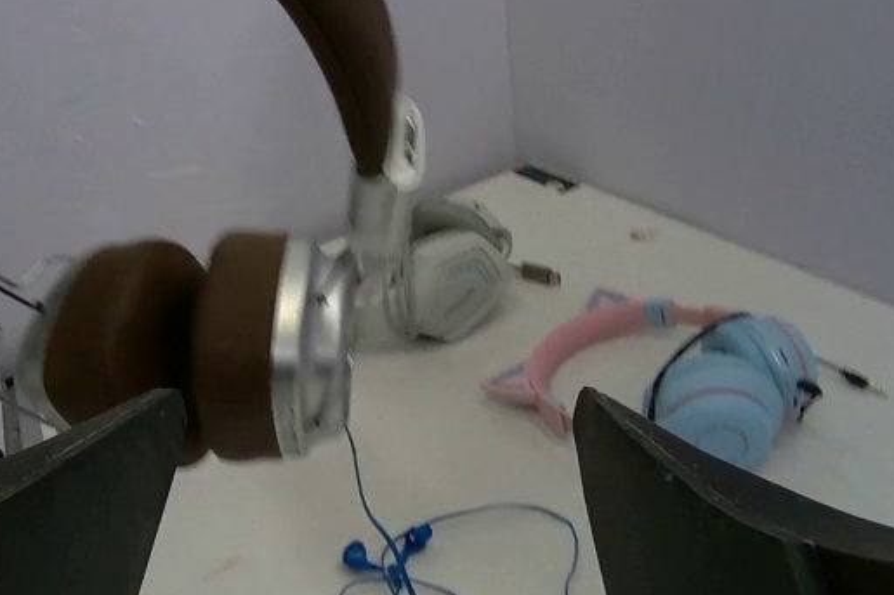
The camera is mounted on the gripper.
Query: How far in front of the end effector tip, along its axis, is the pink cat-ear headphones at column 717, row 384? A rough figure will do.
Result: 17 cm
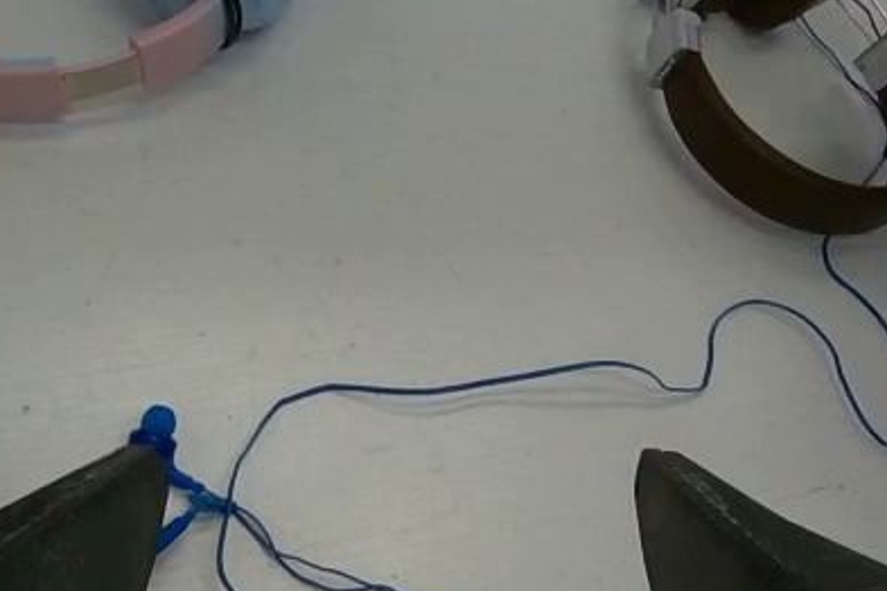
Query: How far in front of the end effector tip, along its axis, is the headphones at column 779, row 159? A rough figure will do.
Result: 26 cm
